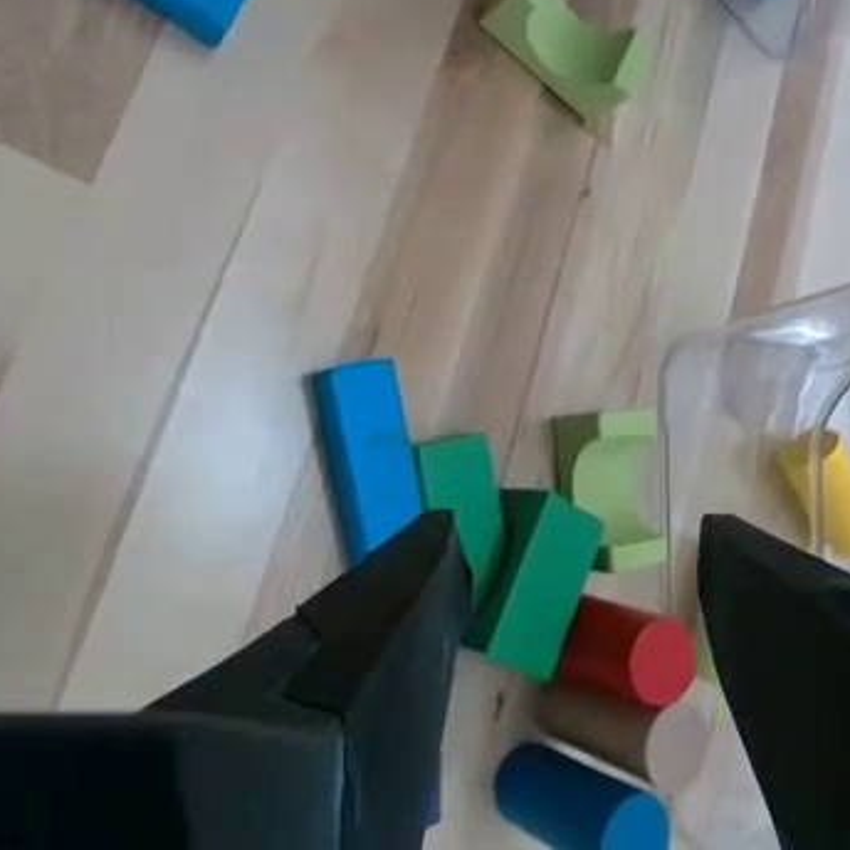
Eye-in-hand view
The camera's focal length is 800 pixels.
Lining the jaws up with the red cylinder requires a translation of 1.1 inches to the right and 4.4 inches down.
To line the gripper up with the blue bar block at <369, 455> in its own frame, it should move 2.3 inches to the left and 2.0 inches down.
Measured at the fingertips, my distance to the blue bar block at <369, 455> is 6.4 inches.
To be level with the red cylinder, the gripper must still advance 4.7 inches.
